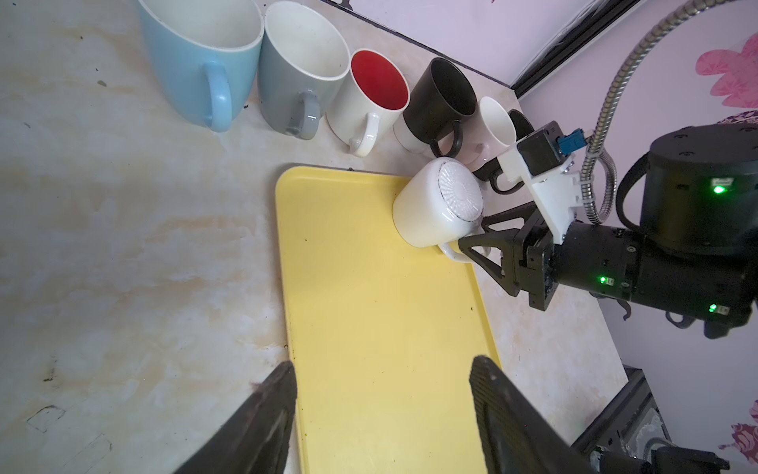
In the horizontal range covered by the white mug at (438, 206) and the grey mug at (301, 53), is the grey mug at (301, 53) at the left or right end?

left

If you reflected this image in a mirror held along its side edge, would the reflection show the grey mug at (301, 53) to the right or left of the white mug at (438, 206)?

right

